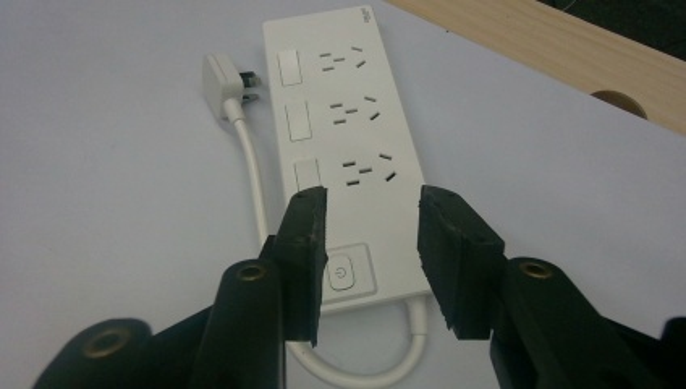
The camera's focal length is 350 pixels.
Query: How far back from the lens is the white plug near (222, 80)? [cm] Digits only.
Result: 23
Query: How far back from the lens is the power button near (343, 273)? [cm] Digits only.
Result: 19
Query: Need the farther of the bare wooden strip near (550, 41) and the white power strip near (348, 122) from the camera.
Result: bare wooden strip
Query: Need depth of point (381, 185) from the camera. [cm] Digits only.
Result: 21
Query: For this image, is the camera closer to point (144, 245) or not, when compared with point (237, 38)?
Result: Yes
